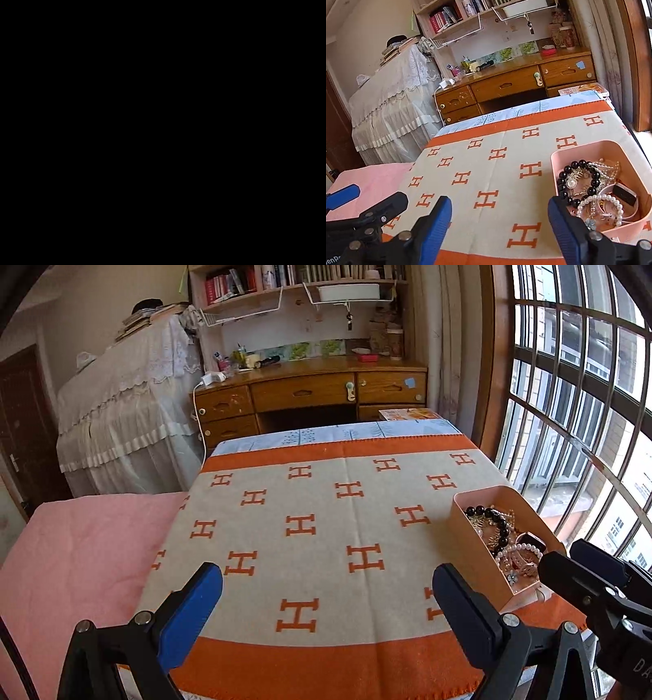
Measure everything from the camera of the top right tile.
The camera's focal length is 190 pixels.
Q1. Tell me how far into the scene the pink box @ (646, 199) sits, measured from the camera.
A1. 16.1 centimeters

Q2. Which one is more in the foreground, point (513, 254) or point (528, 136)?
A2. point (513, 254)

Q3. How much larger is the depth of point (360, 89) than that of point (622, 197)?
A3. 165.8 centimeters

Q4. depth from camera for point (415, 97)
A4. 143.5 centimeters

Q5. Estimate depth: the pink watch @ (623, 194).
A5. 20.0 centimeters

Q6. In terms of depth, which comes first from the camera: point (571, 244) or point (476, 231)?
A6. point (571, 244)

